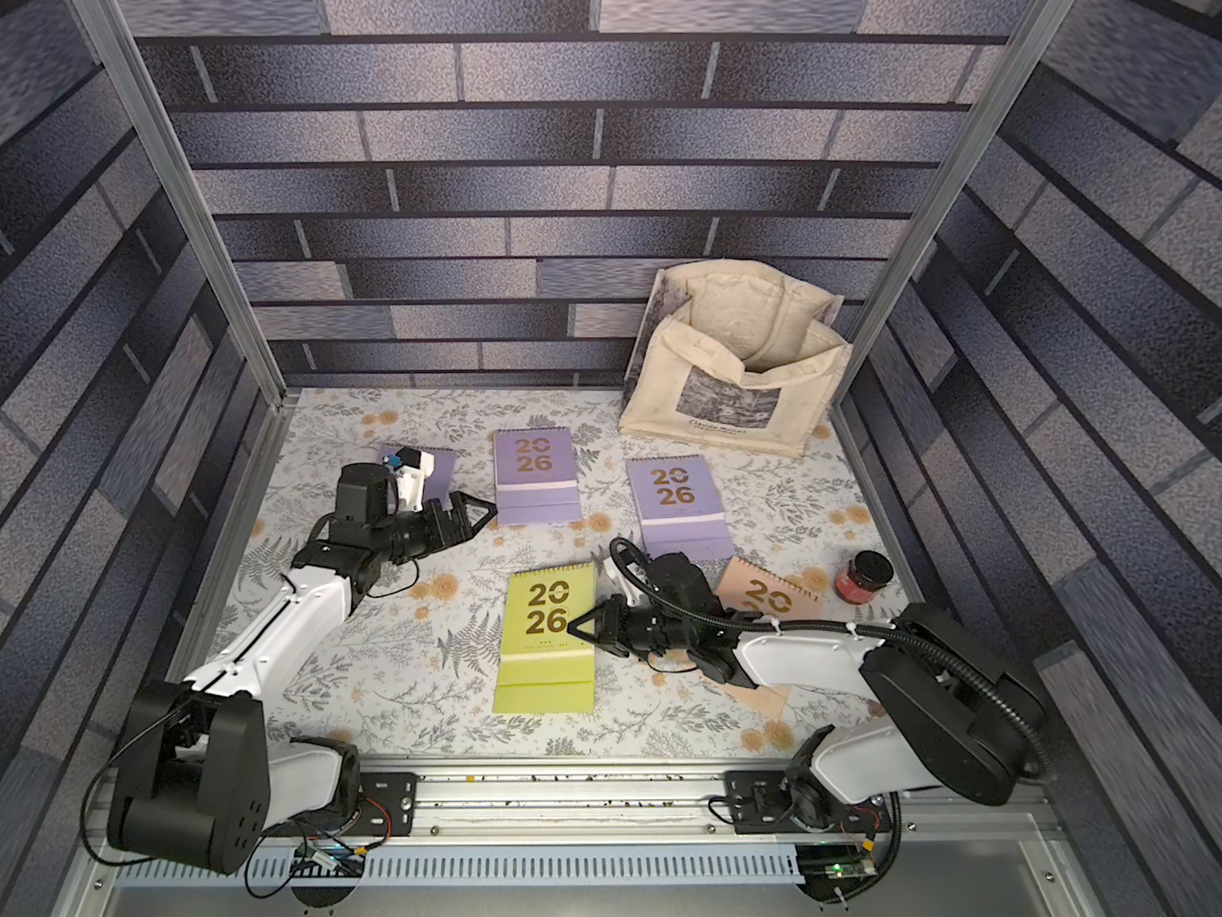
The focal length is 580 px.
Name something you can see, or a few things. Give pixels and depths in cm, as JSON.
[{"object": "cream canvas tote bag", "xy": [740, 352], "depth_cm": 115.0}, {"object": "red jar black lid", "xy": [861, 576], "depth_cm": 87.9}]
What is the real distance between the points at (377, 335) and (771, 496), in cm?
82.3
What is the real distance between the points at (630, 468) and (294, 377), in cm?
73.9
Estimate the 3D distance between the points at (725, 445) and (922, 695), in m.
0.720
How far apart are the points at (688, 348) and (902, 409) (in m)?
0.426
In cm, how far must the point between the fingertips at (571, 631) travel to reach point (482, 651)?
14.3
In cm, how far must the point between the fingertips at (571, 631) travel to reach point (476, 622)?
15.8
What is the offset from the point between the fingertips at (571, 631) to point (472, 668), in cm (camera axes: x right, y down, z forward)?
-14.7, 6.1, 1.4
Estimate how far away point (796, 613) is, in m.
0.927
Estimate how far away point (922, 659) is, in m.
0.509
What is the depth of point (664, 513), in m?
1.030
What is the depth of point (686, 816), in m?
0.751
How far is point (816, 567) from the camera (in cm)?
97.7
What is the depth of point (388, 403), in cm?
121.8
